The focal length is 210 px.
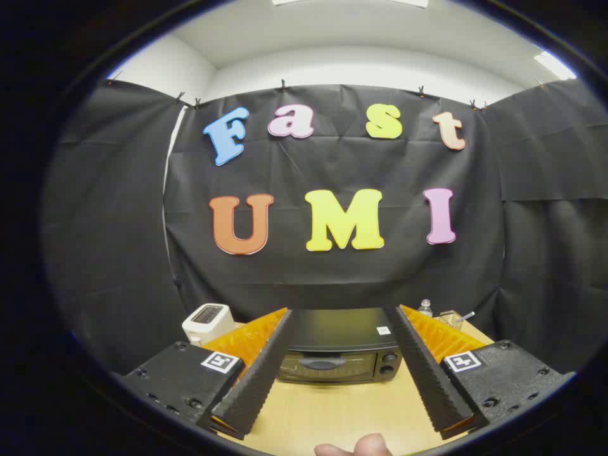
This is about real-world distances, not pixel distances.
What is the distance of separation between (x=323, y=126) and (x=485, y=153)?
96.3 cm

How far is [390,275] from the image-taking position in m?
0.849

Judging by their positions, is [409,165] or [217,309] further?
[409,165]

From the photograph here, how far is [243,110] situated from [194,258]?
951 millimetres

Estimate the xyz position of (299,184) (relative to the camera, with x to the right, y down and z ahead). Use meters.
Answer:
(-0.024, -0.229, 0.944)

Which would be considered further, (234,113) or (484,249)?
(234,113)

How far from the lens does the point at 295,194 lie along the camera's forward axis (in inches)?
37.11

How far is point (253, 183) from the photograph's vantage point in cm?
96.1

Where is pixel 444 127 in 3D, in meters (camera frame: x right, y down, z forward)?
(0.774, -0.698, 0.864)

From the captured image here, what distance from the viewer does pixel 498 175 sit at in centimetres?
76.9

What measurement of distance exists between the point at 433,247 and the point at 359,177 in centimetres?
52.9

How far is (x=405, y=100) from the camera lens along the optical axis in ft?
2.994

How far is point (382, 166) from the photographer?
0.918 meters

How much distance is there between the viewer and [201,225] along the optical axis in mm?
958

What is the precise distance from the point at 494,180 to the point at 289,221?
1.168 meters

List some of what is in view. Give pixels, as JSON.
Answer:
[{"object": "light wooden tabletop", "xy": [340, 412]}, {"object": "small clear bottle", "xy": [425, 307]}]

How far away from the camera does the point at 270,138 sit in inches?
38.18
